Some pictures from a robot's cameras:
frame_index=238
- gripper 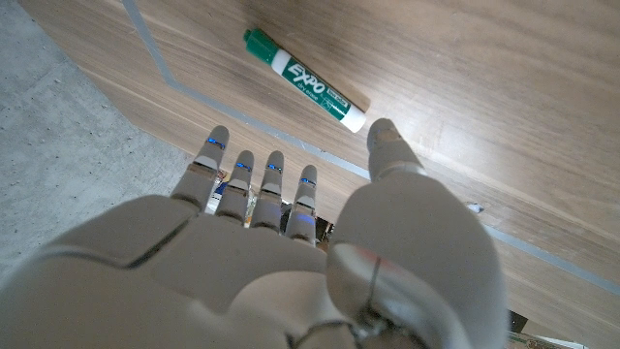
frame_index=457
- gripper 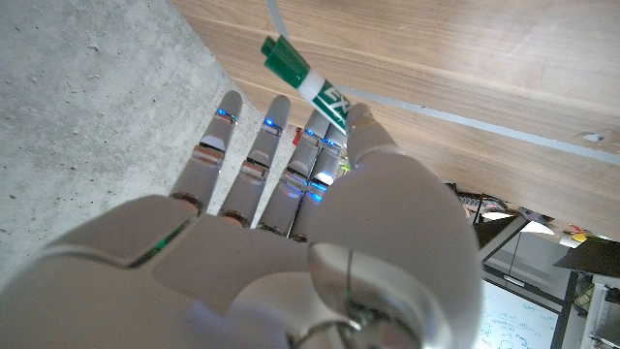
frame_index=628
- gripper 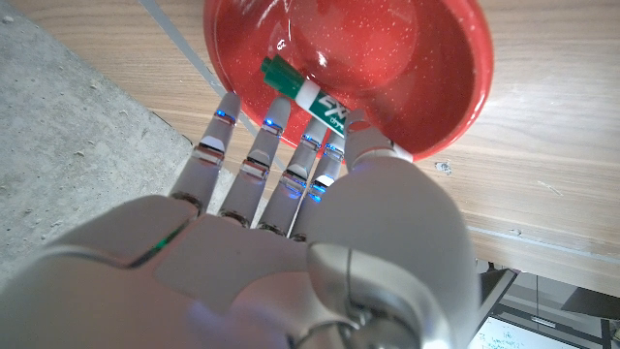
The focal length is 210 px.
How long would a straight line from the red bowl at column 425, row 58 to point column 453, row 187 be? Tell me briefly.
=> Estimated: 215 mm.
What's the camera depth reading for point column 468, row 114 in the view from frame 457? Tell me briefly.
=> That's 312 mm.
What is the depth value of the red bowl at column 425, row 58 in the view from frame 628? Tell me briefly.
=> Somewhere near 138 mm.
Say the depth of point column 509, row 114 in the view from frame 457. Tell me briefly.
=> Roughly 279 mm from the viewpoint.
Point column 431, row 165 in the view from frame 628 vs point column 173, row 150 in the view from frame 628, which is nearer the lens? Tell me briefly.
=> Point column 431, row 165 in the view from frame 628 sits closer.
